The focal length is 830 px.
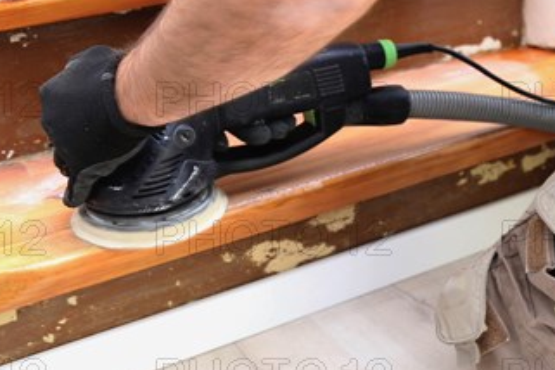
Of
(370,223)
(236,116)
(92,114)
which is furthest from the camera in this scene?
(370,223)

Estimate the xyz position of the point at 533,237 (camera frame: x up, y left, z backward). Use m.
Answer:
(-0.06, -0.28, -0.88)

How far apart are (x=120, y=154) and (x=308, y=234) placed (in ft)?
1.10

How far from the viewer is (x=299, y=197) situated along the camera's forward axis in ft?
3.60

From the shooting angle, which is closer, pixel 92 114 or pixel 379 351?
pixel 92 114

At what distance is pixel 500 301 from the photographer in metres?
0.92

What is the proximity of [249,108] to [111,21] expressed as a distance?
11.0 inches

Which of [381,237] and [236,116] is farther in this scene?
[381,237]

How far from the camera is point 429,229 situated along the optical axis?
1.27m

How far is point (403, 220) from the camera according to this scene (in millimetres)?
1242

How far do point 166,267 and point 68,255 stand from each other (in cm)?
14

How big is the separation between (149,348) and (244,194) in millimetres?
236

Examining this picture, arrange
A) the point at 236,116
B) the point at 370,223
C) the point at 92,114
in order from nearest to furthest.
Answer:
the point at 92,114 < the point at 236,116 < the point at 370,223

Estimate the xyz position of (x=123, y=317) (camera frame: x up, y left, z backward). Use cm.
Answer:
(-17, 20, -108)

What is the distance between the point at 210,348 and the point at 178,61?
562 millimetres

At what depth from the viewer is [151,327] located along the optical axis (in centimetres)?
110

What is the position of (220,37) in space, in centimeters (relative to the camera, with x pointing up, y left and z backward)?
(12, 4, -65)

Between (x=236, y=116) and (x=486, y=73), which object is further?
(x=486, y=73)

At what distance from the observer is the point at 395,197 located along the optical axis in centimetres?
121

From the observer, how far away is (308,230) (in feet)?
3.80

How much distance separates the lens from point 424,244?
1.27 metres

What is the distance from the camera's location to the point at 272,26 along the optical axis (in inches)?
24.7

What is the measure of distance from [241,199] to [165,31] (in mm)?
436
